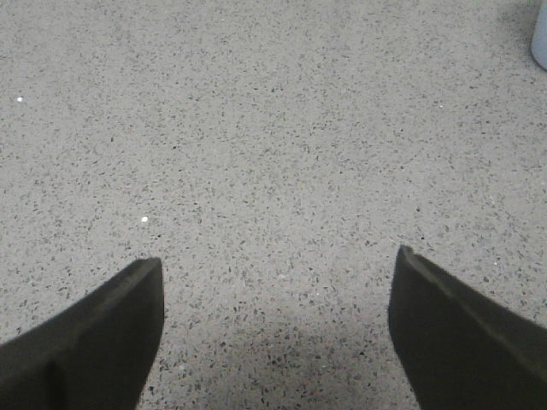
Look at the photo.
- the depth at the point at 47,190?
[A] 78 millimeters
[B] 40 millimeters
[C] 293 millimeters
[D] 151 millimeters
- [C] 293 millimeters
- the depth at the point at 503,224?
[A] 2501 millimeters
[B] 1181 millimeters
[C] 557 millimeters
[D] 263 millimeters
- [D] 263 millimeters
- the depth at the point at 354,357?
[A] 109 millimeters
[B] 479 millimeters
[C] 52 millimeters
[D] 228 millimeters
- [D] 228 millimeters
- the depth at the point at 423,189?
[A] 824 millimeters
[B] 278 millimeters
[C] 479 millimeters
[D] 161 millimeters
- [B] 278 millimeters
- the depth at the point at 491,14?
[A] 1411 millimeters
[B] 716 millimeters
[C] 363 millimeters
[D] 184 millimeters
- [C] 363 millimeters
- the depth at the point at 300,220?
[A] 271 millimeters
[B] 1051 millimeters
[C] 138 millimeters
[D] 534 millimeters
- [A] 271 millimeters
